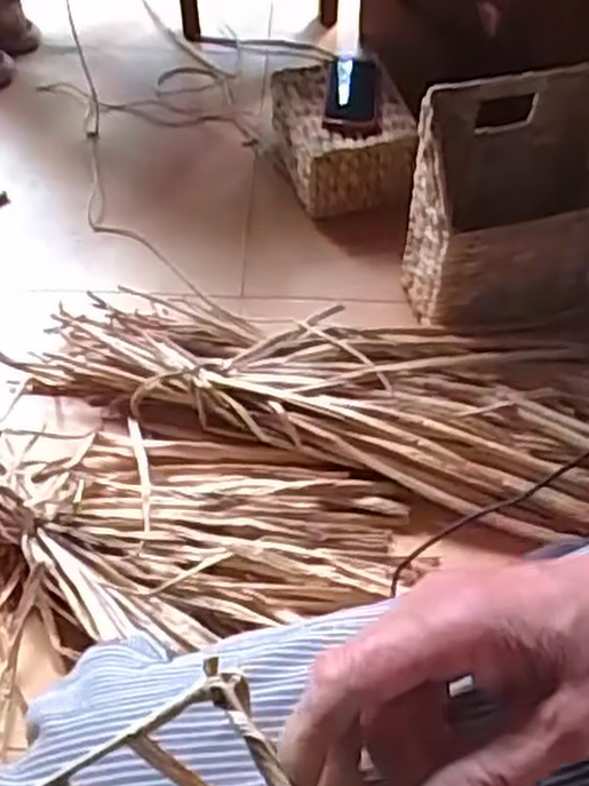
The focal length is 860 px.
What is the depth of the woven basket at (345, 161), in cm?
129.5
